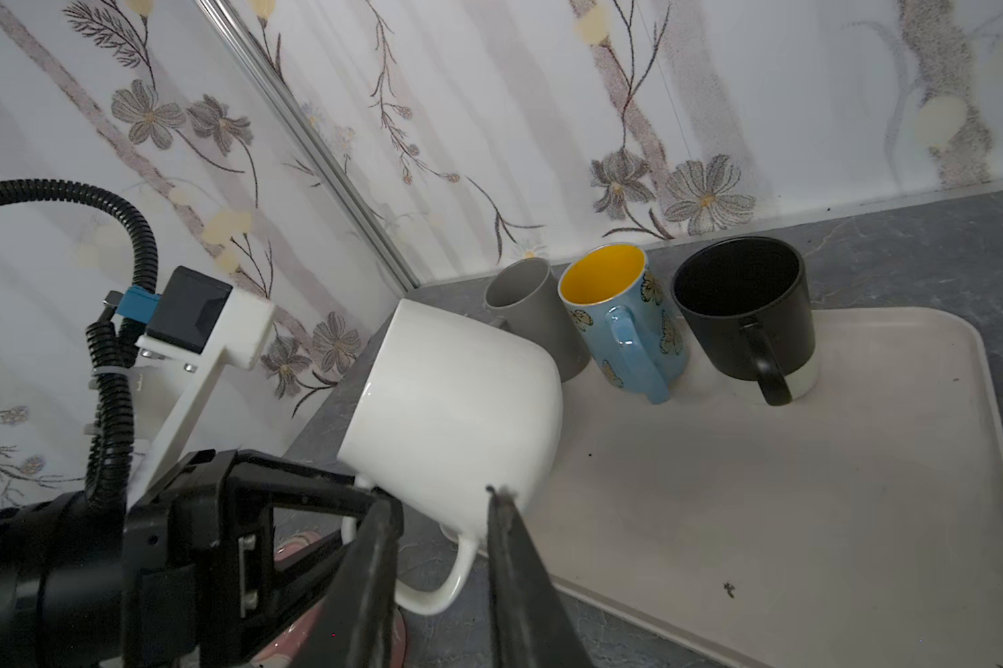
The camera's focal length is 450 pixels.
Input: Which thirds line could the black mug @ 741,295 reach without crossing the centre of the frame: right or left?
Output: right
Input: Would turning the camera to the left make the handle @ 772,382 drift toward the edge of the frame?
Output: yes
